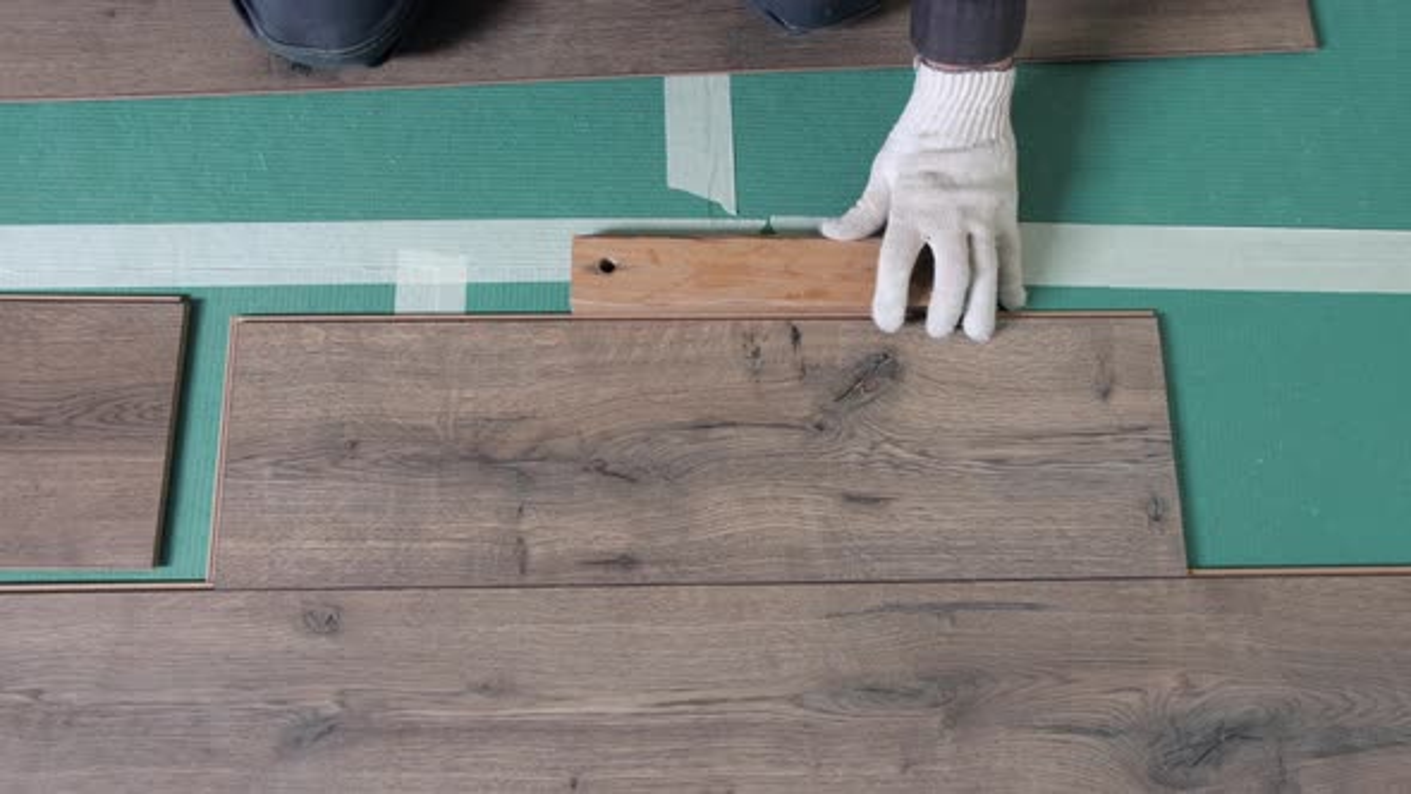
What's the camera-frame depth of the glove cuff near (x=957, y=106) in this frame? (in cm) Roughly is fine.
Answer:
97
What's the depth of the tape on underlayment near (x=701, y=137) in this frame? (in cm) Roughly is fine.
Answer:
106
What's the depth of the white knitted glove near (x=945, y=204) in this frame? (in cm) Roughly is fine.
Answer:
96
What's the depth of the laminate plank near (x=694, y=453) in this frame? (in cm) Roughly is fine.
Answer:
97
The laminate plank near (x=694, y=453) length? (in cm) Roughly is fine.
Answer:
70
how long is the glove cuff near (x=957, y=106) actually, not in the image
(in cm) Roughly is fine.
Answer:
8
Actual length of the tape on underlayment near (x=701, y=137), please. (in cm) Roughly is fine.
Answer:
11
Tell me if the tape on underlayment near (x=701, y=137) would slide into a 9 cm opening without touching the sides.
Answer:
yes
